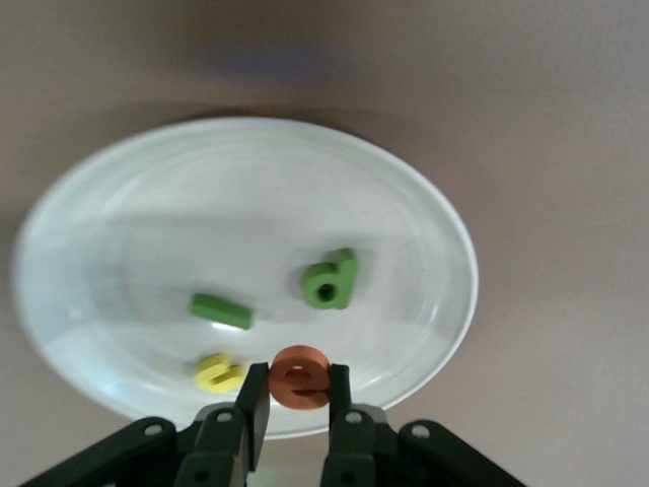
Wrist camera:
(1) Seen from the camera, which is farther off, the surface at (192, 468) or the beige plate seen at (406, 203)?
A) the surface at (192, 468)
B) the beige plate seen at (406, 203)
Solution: B) the beige plate seen at (406, 203)
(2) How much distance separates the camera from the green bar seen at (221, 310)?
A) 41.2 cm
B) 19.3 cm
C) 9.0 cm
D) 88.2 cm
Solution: B) 19.3 cm
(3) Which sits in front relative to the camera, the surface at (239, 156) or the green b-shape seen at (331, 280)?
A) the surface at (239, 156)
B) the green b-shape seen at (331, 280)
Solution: A) the surface at (239, 156)
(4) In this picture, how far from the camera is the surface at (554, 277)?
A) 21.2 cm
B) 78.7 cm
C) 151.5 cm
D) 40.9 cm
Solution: A) 21.2 cm
